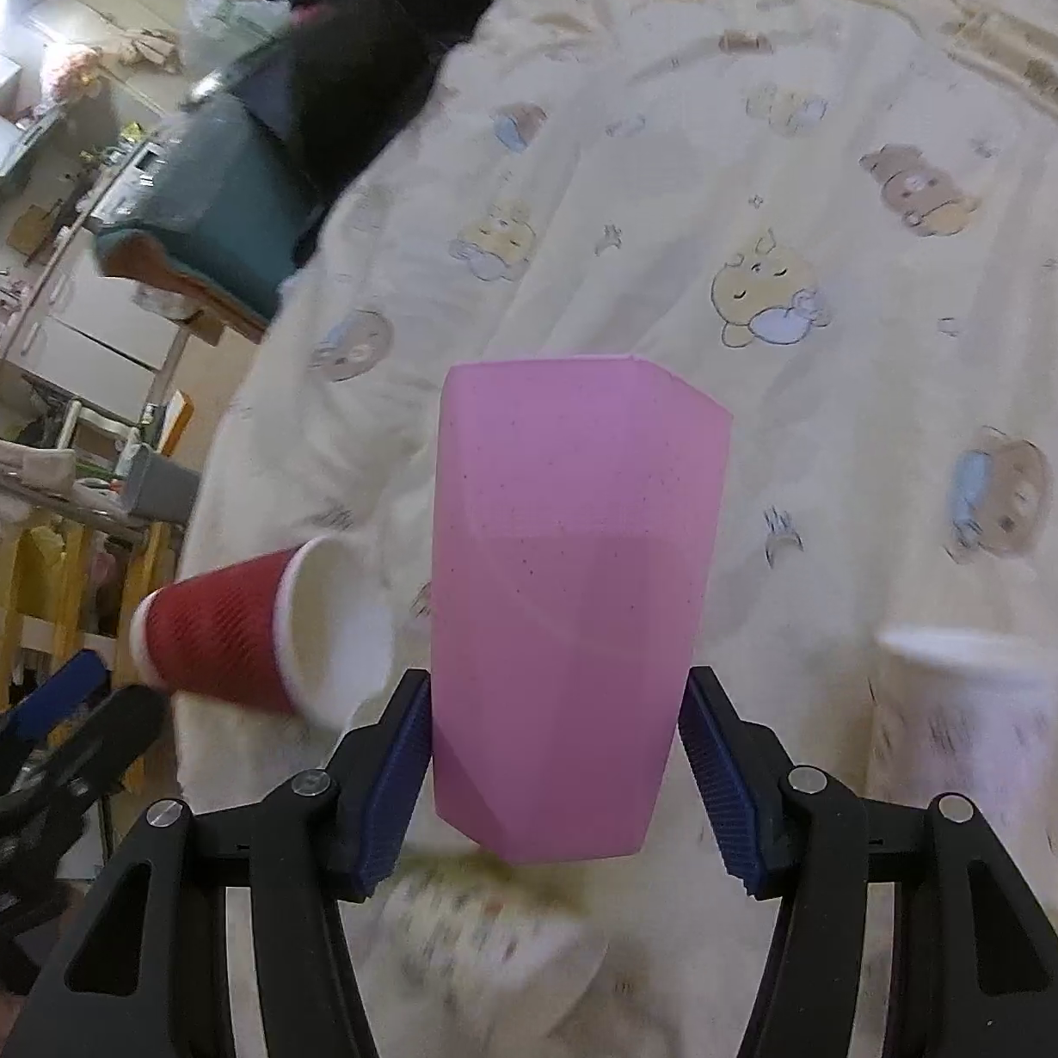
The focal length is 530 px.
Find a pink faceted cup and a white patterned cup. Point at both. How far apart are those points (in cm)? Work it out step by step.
Pink faceted cup: at (572, 611), depth: about 9.0 cm
White patterned cup: at (968, 722), depth: about 10.1 cm
Gap in the image plane: about 10.9 cm
Depth gap = 10.1 - 9.0 = 1.1 cm
Distance = sqrt(gap in the image plane^2 + depth gap^2) = sqrt(10.9^2 + 1.1^2) = 11.0 cm
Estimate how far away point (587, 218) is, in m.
0.263
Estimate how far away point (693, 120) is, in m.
0.249
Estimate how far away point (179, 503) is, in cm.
120.5
